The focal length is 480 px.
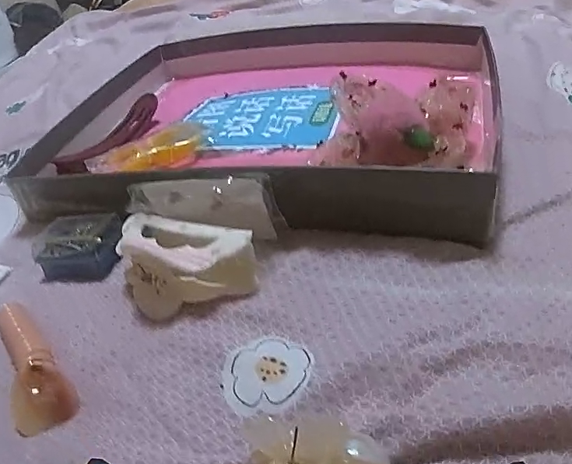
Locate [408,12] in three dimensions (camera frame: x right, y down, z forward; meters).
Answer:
(0.131, -0.254, 0.488)

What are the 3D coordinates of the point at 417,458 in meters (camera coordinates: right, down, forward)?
(0.041, 0.068, 0.130)

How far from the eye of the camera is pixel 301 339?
18.1 centimetres

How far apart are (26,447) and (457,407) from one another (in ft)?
0.556

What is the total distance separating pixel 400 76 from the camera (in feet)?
1.194

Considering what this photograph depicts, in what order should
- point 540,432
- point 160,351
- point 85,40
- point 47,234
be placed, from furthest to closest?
point 85,40 → point 47,234 → point 160,351 → point 540,432

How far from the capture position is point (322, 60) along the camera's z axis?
40.8 cm

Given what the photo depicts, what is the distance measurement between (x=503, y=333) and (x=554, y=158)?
0.139 meters

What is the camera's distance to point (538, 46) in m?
0.375

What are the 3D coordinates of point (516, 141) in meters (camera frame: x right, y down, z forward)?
(0.138, -0.061, 0.266)

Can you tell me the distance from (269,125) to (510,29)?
0.295 meters

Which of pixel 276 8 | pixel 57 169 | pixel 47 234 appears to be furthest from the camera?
pixel 276 8

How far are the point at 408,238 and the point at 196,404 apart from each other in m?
0.121

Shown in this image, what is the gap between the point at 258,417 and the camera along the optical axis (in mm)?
157

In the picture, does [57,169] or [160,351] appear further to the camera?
[57,169]

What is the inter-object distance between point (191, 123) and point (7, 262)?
15.7 centimetres

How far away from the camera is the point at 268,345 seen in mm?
181

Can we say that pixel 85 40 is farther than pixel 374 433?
Yes

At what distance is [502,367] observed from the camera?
150 mm

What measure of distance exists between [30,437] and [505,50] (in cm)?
44.2

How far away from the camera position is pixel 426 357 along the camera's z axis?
0.528 ft

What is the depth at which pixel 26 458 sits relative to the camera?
158mm

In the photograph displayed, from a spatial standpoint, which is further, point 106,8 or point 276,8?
point 106,8
